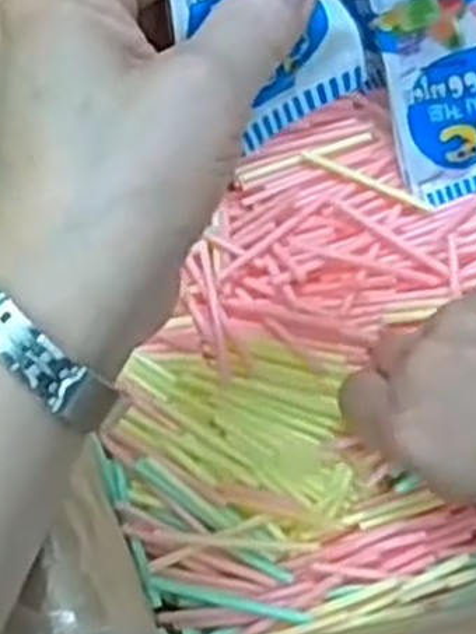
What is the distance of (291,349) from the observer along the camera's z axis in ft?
1.405

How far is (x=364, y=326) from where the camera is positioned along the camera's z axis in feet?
1.413

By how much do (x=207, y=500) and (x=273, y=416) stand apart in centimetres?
4.1

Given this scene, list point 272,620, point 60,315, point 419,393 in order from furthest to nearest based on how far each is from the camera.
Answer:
1. point 272,620
2. point 419,393
3. point 60,315

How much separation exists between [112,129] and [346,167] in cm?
23.3

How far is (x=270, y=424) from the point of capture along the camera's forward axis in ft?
1.380

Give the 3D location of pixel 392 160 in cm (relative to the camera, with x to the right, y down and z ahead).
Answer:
(6.7, -6.8, 45.3)

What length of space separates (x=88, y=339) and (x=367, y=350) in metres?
0.216

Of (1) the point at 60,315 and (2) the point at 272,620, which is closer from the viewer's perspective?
(1) the point at 60,315

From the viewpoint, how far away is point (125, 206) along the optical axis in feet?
0.752

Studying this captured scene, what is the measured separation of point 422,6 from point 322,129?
0.233 ft

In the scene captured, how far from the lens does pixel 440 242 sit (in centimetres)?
43.6

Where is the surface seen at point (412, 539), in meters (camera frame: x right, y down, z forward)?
(0.065, 0.083, 0.406)

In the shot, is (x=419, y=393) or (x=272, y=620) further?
(x=272, y=620)

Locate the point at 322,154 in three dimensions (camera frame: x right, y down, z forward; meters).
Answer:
(0.037, -0.071, 0.452)

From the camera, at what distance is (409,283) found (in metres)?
0.440

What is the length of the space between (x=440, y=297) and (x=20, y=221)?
0.240 m

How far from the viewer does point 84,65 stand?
9.26 inches

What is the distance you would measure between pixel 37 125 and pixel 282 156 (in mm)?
233

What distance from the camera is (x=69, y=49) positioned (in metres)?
0.237

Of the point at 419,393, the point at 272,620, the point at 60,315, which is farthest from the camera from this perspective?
the point at 272,620

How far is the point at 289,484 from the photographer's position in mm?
416
